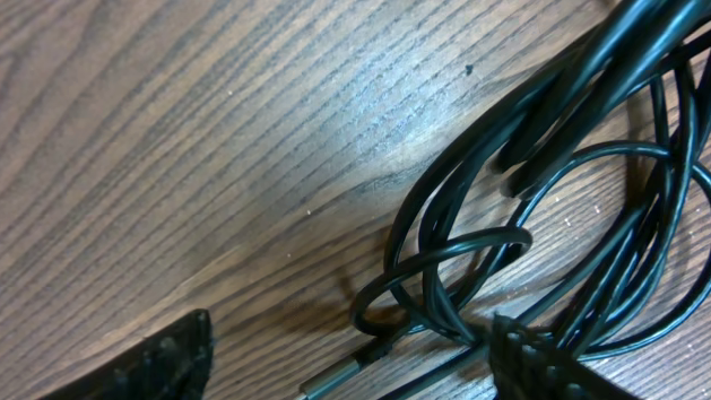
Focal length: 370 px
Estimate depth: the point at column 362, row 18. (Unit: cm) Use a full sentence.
The point at column 362, row 18 is at a depth of 14.9 cm.
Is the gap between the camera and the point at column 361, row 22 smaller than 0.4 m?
yes
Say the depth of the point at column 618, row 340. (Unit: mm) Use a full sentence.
Relative to the camera, the point at column 618, row 340 sits at a depth of 147 mm.
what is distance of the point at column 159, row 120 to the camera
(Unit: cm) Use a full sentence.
The estimated depth of the point at column 159, row 120 from the camera is 15.3 cm.
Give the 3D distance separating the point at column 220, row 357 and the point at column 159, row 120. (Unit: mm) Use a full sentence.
The point at column 159, row 120 lies at a distance from the point at column 220, row 357 of about 103 mm.
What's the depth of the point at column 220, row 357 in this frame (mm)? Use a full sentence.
In this image, the depth of the point at column 220, row 357 is roughly 153 mm.
